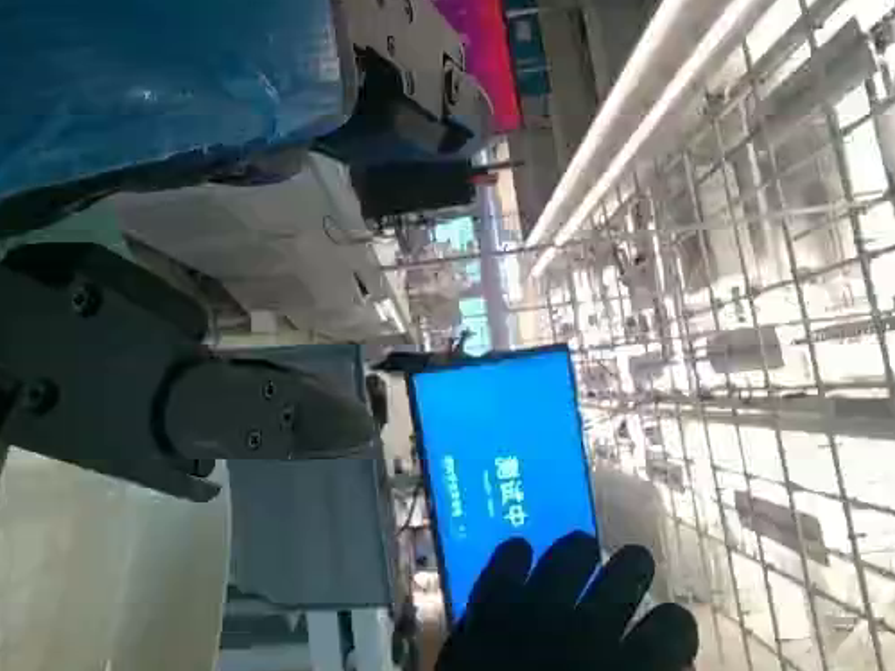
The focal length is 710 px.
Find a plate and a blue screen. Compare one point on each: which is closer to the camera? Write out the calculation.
Plate: pixel (61, 591), depth ≈ 35.0 cm
Blue screen: pixel (501, 467), depth ≈ 145.3 cm
Compare the depths: 35.0 < 145.3
Closer to the camera: plate
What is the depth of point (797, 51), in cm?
349.3
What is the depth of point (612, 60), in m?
4.747
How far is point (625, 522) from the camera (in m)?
5.412
